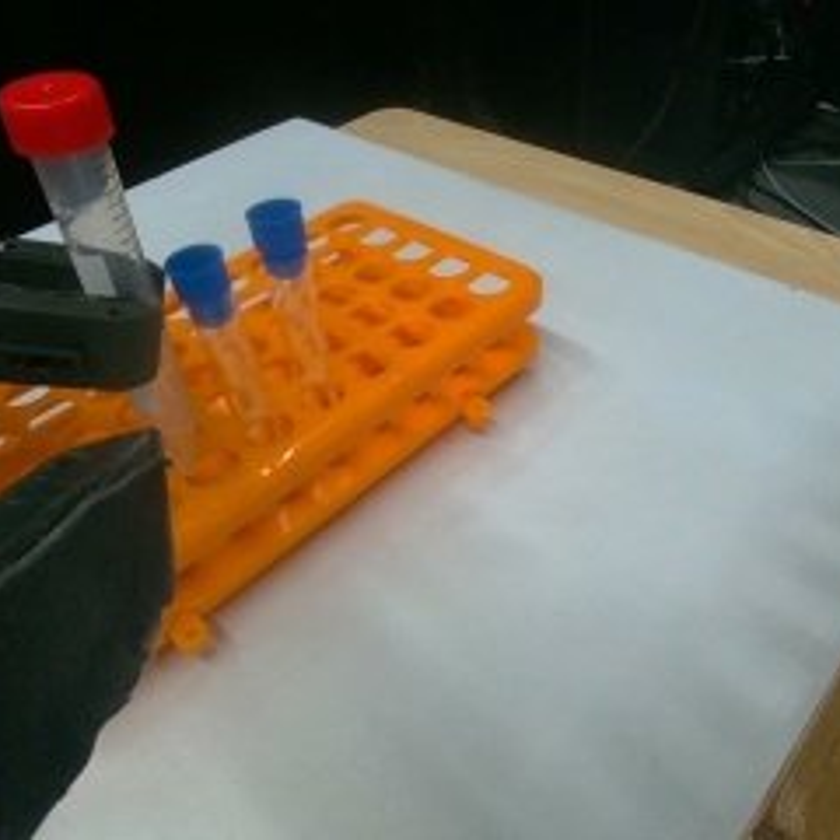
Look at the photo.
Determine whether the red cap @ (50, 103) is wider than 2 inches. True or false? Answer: false
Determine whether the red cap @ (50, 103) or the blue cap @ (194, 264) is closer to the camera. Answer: red cap
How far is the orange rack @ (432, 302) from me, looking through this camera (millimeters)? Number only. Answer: 304
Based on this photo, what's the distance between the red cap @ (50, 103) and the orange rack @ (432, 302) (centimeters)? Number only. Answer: 16.6
